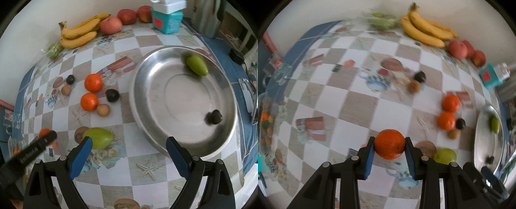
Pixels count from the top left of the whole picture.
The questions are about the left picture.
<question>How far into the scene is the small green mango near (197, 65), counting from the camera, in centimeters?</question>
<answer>The small green mango near (197, 65) sits about 15.6 cm away.</answer>
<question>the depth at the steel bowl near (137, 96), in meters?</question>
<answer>That's 0.165 m.</answer>
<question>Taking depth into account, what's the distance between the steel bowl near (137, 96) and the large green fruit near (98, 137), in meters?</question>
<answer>Around 0.093 m, point to point.</answer>
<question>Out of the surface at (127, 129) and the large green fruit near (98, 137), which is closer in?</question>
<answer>Pretty sure it's the large green fruit near (98, 137).</answer>
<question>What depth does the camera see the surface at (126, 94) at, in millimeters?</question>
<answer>Maybe 196 mm.</answer>
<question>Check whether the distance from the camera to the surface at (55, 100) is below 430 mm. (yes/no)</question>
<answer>yes</answer>
